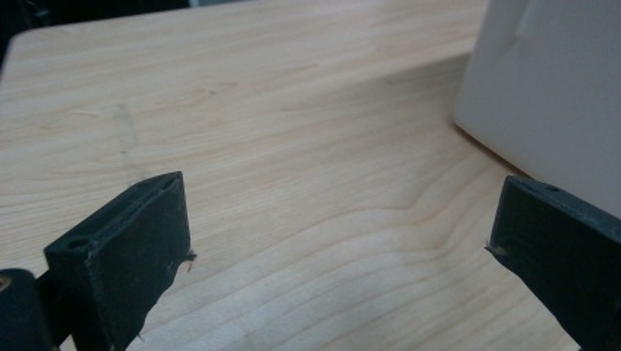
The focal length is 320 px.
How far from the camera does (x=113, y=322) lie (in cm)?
6.0

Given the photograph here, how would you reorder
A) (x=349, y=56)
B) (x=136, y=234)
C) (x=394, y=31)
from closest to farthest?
1. (x=136, y=234)
2. (x=349, y=56)
3. (x=394, y=31)

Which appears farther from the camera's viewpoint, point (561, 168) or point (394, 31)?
point (394, 31)

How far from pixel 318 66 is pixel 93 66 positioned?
19.4 cm

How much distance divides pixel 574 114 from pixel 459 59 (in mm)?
164

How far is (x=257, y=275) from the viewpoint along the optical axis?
135mm

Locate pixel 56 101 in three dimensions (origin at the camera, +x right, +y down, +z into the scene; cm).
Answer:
(-18.6, -5.4, 23.1)

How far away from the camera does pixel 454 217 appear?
0.16m

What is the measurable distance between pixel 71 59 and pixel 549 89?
357 millimetres

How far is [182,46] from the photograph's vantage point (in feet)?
0.99

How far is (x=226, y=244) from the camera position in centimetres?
14.6

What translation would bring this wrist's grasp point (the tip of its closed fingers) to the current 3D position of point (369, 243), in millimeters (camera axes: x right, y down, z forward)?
(18, 24, 34)

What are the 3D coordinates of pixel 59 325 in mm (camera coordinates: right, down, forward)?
(-44, 27, 56)

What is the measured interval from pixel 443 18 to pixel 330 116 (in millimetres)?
245

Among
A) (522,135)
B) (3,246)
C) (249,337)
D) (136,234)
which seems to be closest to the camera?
(136,234)

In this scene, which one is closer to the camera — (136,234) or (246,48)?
(136,234)

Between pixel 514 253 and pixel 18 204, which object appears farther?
pixel 18 204

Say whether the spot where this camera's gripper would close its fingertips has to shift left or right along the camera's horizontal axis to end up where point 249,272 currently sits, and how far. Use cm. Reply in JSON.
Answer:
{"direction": "left", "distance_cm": 3.6}

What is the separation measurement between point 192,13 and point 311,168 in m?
0.29

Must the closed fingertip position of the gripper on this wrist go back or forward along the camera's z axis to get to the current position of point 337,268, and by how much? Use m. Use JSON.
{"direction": "forward", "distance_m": 0.024}

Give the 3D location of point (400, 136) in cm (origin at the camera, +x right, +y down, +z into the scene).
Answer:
(5.8, -2.5, 20.6)

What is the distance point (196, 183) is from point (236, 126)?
5.5cm

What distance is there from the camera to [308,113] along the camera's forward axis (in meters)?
0.22

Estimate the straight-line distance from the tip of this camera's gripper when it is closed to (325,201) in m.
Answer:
0.05

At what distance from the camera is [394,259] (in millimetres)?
141

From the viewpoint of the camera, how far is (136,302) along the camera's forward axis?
0.07 m

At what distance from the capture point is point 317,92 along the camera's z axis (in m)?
0.24
